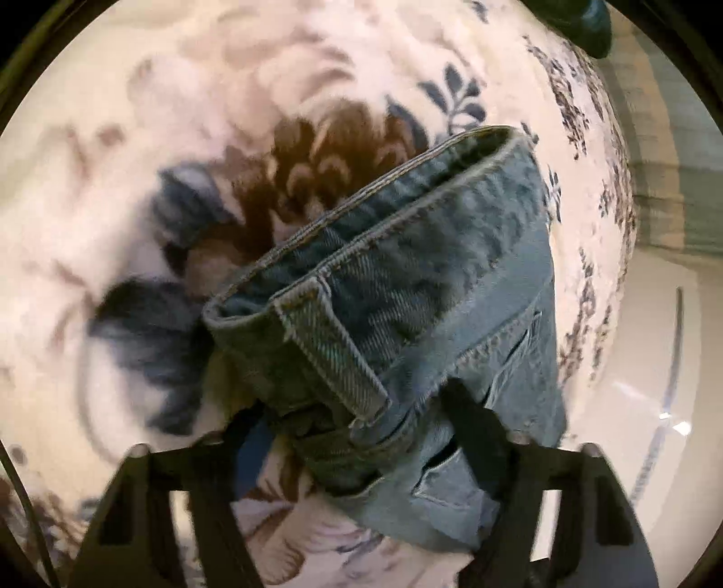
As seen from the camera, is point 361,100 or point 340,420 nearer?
point 340,420

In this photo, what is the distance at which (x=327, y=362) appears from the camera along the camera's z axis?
3.03 inches

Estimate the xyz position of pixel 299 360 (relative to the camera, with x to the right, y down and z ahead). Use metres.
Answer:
(-0.018, 0.015, 0.078)

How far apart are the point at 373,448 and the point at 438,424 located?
0.093ft

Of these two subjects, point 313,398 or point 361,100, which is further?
point 361,100

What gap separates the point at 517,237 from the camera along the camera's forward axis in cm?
10.5

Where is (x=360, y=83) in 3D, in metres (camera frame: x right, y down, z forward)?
(-0.001, -0.135, 0.128)

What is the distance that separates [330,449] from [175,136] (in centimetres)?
15.0

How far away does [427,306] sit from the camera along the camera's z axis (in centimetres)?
9.0

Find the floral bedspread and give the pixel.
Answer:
[136, 136]

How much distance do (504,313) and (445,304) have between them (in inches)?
1.54

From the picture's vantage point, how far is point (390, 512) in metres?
0.112

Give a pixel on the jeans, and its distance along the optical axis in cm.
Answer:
(407, 290), 8.6 cm

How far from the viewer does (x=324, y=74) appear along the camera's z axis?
0.379 ft

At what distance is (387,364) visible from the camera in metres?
0.087

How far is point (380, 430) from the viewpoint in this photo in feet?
0.295

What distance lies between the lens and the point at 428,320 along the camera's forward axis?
91 millimetres

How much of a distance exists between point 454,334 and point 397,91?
15.9cm
